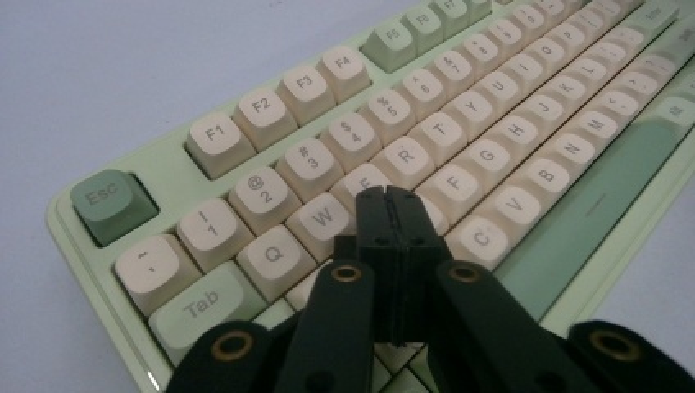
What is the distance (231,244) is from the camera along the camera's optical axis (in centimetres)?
10.6

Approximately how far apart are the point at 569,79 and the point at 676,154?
5.1cm

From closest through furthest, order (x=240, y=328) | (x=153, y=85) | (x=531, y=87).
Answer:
(x=240, y=328) < (x=531, y=87) < (x=153, y=85)

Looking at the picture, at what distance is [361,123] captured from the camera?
0.13 m

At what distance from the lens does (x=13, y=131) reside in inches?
6.51

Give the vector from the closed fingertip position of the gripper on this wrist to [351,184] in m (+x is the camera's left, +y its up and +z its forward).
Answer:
(0.008, 0.012, 0.005)

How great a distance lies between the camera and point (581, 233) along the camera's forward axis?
11.6 centimetres

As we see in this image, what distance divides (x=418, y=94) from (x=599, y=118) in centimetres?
7.5

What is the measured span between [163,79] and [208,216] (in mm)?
120

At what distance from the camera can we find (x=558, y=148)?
0.13 m

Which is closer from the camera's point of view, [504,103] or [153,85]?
[504,103]

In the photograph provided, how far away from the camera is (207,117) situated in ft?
0.40

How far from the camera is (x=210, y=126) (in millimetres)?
120

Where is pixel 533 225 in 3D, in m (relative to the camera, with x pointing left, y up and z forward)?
(-0.062, -0.009, 0.119)

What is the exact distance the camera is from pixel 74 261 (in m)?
0.10

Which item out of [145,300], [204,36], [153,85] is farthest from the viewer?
[204,36]

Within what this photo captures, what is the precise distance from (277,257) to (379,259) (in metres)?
0.04

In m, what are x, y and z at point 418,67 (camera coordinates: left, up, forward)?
(-0.031, 0.056, 0.155)

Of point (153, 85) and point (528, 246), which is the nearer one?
point (528, 246)

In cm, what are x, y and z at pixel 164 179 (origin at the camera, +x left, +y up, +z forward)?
(6.2, 0.6, 12.0)

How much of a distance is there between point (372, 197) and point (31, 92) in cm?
19.2

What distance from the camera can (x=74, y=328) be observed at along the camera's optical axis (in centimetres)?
12.1

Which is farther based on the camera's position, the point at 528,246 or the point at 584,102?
the point at 584,102

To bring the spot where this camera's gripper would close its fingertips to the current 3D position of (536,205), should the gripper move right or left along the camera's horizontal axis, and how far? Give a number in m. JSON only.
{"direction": "right", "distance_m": 0.054}

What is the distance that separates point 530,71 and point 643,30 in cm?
7.6

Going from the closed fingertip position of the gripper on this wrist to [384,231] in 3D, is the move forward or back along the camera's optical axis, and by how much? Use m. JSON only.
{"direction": "back", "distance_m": 0.033}

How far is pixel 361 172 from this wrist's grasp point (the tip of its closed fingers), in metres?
0.02
